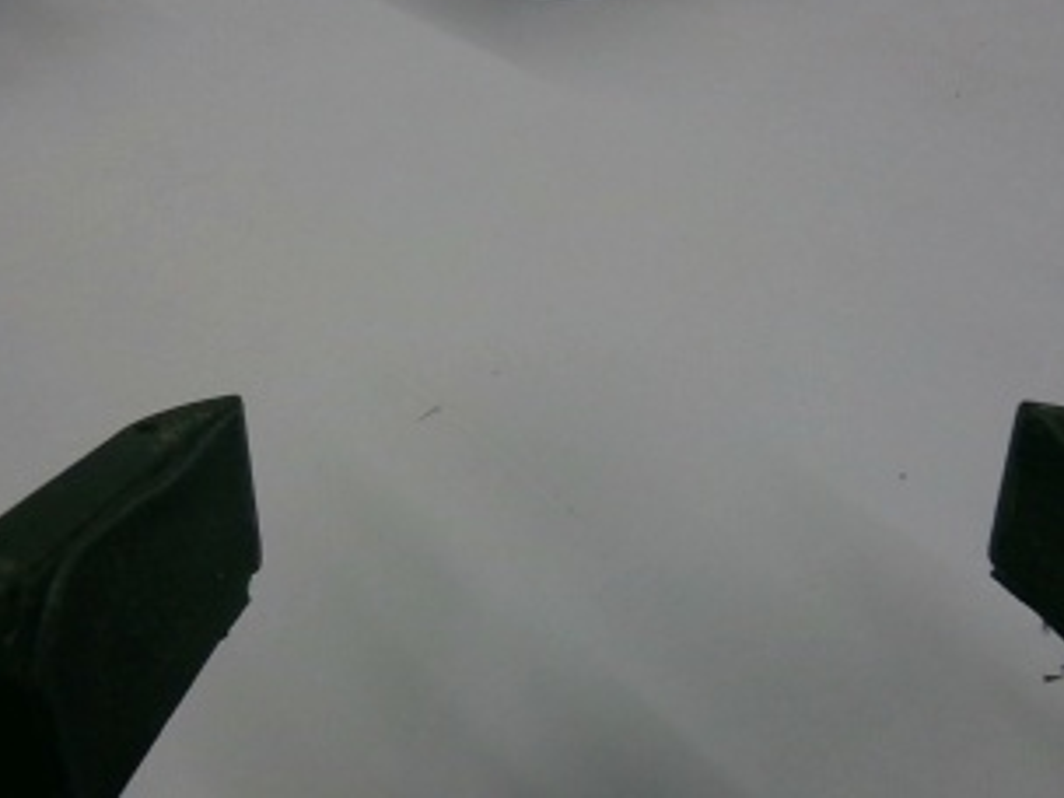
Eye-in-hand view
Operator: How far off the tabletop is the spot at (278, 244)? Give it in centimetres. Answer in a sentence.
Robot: It's 0.0 centimetres up.
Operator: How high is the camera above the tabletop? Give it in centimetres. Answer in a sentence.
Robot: It's 14.6 centimetres up.
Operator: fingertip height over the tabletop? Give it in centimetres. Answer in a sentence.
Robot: The drop is 5.4 centimetres.
